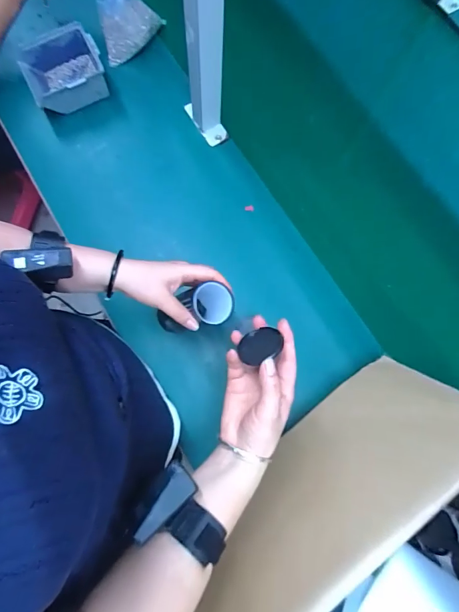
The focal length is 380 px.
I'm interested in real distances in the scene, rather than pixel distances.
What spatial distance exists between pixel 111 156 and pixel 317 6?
2.661 ft

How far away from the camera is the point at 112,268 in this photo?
1.436ft

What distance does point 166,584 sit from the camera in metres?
0.336

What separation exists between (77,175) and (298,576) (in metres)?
0.677

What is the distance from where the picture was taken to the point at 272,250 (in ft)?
2.136

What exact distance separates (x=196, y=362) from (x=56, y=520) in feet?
1.312

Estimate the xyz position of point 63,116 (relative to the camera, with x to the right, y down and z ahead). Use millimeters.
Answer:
(-309, -353, 660)

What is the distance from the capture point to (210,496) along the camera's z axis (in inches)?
14.69

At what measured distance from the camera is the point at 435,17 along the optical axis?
0.805 metres

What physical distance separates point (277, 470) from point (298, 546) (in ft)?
0.301

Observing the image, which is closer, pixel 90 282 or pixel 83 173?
pixel 90 282

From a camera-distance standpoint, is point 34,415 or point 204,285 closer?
point 34,415

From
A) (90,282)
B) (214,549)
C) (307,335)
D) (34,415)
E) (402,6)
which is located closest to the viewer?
(34,415)

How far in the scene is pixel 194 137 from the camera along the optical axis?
67.4 cm

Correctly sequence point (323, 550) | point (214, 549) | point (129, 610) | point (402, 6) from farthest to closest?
1. point (402, 6)
2. point (323, 550)
3. point (214, 549)
4. point (129, 610)

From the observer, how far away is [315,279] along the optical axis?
642 millimetres

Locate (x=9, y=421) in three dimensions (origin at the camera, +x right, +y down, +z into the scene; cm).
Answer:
(-12.9, 6.7, 21.7)

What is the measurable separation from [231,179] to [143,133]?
0.632ft

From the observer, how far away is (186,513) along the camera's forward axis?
36.0cm

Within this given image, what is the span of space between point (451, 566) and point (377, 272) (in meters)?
0.420

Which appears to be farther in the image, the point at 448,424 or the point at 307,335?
the point at 307,335

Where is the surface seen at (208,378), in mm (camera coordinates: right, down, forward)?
(-35, 112, 601)

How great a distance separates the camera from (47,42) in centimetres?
63.6
